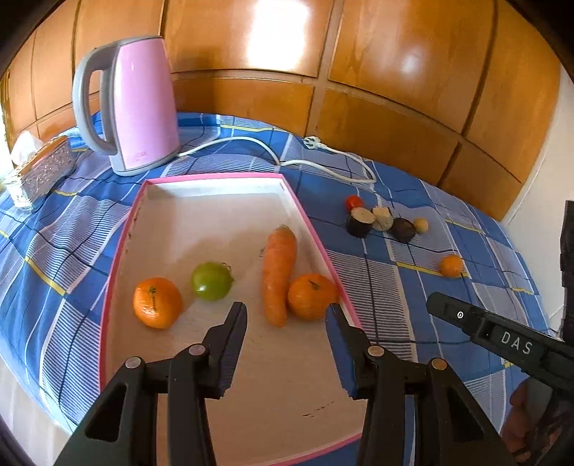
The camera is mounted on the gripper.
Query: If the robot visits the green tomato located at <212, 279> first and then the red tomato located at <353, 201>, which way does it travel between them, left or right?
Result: right
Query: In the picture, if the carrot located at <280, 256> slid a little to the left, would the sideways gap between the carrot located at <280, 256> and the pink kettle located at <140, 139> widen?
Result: no
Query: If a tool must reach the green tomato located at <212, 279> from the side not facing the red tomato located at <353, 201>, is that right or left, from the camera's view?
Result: left
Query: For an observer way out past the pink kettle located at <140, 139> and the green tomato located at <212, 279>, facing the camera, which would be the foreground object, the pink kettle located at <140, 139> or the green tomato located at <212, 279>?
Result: the pink kettle
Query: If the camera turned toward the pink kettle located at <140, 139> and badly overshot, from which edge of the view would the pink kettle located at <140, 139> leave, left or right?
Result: right
